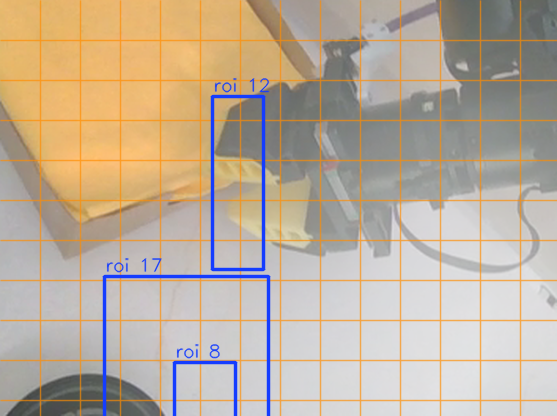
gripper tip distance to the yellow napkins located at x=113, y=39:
36.3 cm.
